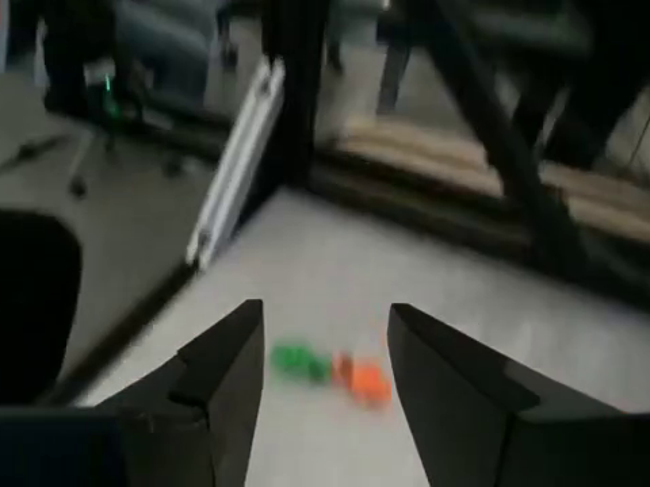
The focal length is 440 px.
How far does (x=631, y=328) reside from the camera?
308mm

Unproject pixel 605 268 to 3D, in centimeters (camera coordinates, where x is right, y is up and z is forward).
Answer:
(18.8, -1.7, 31.2)

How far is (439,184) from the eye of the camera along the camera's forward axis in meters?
0.379

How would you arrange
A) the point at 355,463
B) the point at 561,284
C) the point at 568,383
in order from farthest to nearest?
the point at 561,284
the point at 568,383
the point at 355,463

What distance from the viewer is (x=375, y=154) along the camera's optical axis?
0.409 m

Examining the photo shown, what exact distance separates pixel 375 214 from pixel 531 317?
5.26 inches

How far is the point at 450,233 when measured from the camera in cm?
34.5

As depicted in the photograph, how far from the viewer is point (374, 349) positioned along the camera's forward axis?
266 mm

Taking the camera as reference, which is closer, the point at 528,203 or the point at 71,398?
the point at 71,398

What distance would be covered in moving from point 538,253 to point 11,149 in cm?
169.8

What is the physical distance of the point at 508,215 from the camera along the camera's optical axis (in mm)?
359

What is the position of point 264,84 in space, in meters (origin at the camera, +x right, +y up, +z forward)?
(-0.042, 0.109, 0.298)

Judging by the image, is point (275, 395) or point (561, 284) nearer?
point (275, 395)

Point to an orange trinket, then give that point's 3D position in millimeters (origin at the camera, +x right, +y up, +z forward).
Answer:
[364, 382], at (20, -74, 234)

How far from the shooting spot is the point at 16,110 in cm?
162.7

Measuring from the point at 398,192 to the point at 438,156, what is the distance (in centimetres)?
7.6

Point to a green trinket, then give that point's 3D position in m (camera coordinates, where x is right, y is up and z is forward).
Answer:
(294, 361), at (-0.017, -0.065, 0.241)

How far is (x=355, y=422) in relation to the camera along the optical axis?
22.9 cm

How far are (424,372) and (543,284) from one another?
0.915 ft
